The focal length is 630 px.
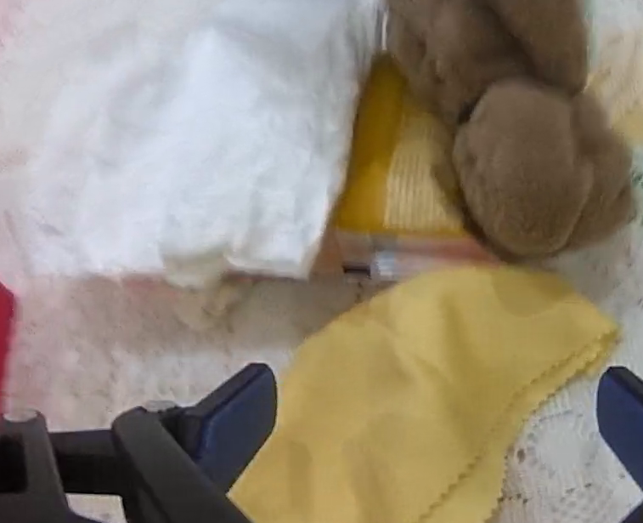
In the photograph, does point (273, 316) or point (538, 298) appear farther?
point (273, 316)

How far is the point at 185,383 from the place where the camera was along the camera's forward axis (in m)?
0.231

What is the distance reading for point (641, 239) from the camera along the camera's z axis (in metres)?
0.208

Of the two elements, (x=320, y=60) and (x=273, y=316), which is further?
(x=273, y=316)

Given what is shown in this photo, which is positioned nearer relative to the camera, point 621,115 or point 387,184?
point 387,184

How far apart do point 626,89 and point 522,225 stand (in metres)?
0.123

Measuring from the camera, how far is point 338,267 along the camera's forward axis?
0.216 metres

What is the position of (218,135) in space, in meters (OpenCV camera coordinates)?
(-0.035, -0.041, 0.208)

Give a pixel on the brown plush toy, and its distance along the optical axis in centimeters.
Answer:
(509, 103), 16.6 centimeters

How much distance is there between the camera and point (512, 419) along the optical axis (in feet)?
0.599

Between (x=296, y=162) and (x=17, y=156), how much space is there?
0.717 feet

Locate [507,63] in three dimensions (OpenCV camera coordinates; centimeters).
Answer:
(5.2, -5.6, 16.9)

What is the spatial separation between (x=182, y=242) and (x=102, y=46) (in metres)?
0.237

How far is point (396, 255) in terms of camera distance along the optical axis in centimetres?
20.6

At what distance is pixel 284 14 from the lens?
0.210 meters

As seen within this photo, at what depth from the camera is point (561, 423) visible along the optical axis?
18.3cm

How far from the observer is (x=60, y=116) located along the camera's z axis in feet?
0.730

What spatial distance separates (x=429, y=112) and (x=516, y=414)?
0.107 m
